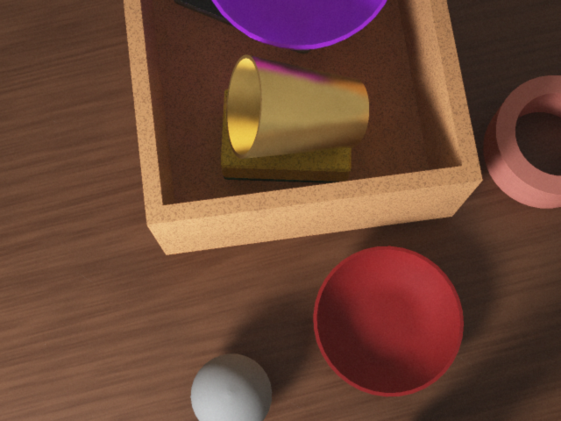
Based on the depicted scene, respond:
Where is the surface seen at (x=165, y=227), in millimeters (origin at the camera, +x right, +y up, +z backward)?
(-90, -13, -680)

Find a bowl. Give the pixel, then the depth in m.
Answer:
(388, 321), 0.763 m

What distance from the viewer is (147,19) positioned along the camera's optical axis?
755 mm

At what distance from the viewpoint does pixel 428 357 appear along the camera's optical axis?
2.453ft

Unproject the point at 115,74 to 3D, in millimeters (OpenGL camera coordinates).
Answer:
(-155, 128, -821)

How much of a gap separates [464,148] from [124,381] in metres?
0.347

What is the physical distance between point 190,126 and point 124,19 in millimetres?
128

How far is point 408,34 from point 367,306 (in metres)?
0.254

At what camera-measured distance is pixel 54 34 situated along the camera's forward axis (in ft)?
2.725

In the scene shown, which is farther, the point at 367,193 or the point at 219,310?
the point at 219,310

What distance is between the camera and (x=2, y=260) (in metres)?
0.778

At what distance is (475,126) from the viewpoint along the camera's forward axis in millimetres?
811

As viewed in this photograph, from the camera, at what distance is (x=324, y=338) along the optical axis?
74.1 cm

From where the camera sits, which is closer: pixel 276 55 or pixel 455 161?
pixel 455 161

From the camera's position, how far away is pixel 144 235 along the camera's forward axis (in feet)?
2.573

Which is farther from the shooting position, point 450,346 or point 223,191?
point 223,191

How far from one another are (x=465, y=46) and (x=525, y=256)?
208 millimetres

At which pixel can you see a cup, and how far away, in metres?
(292, 109), 0.676 metres

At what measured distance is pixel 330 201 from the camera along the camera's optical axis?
0.671 m
